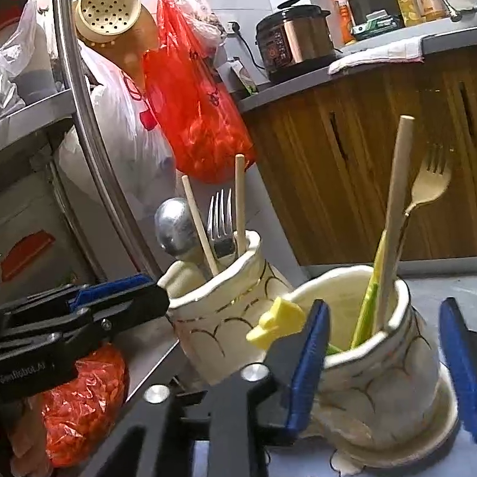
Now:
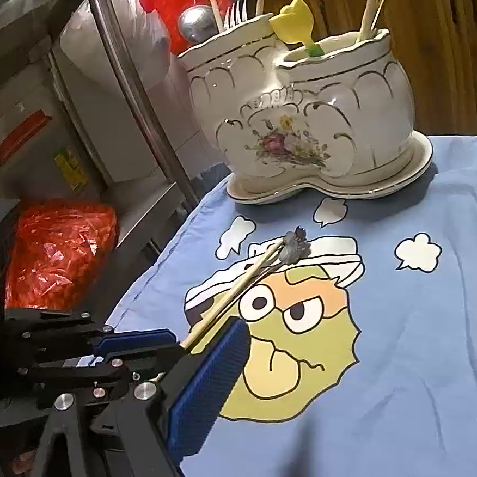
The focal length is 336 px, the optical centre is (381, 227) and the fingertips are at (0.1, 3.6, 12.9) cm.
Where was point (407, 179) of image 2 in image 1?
[428, 449]
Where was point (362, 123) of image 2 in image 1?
[378, 420]
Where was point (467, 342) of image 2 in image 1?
out of view
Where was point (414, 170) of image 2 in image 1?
[436, 437]
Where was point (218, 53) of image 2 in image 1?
[200, 313]
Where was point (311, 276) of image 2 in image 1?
out of view
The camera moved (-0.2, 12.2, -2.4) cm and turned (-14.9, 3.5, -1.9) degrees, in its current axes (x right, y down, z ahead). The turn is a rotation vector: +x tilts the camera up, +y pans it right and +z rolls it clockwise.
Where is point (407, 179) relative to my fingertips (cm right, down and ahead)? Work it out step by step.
Match in image 1: (428, 449)
Lens distortion: too large to triangulate
Estimated depth ≈ 23.0 cm
Right of the camera = (x - centre x) × depth / focal length = (407 - 381) × 23.0 / 336 = 1.8 cm
Down from the camera = (y - centre y) × depth / focal length = (179 - 227) × 23.0 / 336 = -3.3 cm
Offset = (right, down, depth) - fingertips = (1.8, -3.3, 23.0) - (0.1, 3.6, 12.9) = (1.7, -6.9, 10.1) cm
If I closed now, would that point be between the fingertips? no
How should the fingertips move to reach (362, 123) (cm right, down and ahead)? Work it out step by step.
Match in image 1: (378, 420)
Lens distortion: too large to triangulate
Estimated depth ≈ 19.9 cm
Right of the camera ≈ -1.1 cm
Down from the camera ≈ -6.4 cm
Offset = (right, down, depth) - fingertips = (-1.1, -6.4, 19.9) - (0.1, 3.6, 12.9) = (-1.2, -10.0, 7.0) cm
If I closed now, would that point be between the fingertips? no
